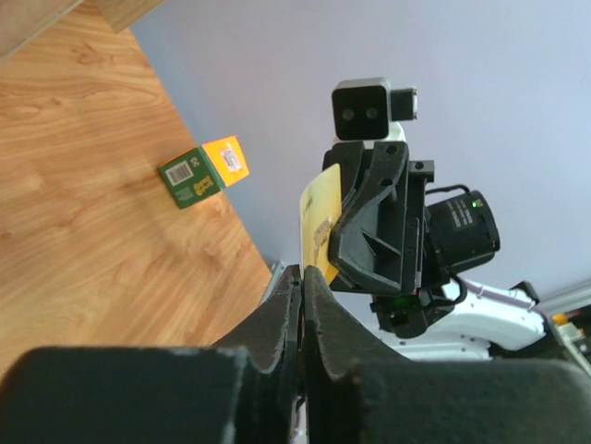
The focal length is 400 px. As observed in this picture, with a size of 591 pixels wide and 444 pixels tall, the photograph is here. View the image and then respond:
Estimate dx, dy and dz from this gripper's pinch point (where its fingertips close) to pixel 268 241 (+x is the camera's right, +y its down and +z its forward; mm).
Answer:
(-57, 21, 660)

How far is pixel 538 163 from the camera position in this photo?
26.65 inches

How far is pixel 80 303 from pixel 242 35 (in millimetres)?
519

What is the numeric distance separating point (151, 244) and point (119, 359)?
472 millimetres

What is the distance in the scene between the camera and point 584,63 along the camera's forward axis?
2.010ft

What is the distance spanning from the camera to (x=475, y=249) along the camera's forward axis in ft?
1.085

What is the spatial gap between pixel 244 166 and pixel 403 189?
417 mm

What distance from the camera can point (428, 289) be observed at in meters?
0.365

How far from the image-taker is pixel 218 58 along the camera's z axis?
70.1cm

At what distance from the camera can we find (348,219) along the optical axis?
20.1 centimetres

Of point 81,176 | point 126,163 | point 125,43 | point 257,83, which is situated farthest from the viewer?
point 257,83

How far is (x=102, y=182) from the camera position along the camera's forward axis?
1.460 ft

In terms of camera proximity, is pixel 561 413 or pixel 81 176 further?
pixel 81 176

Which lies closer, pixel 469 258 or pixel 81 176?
pixel 469 258

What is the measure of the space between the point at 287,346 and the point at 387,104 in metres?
0.246

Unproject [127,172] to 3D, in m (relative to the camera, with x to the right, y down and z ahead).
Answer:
(-0.205, -0.061, 0.494)

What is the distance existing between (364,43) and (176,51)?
0.326m

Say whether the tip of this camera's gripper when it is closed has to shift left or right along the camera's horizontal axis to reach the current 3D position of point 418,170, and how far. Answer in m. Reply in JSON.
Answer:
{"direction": "right", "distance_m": 0.083}

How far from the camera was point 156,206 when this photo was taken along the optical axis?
1.696 feet

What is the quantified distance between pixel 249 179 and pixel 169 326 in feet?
1.259

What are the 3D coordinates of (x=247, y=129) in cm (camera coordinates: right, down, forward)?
(-8.8, -16.8, 73.6)

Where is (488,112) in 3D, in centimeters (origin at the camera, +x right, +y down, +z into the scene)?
(32.5, -18.4, 66.2)

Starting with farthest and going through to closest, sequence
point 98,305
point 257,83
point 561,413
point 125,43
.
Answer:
1. point 257,83
2. point 125,43
3. point 98,305
4. point 561,413

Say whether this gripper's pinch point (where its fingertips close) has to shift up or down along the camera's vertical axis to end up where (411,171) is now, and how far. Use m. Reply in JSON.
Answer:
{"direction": "up", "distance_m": 0.053}

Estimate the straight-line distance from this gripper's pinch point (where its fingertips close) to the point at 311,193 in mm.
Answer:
44

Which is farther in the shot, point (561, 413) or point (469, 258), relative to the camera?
point (469, 258)

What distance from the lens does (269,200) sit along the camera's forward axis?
0.778 m
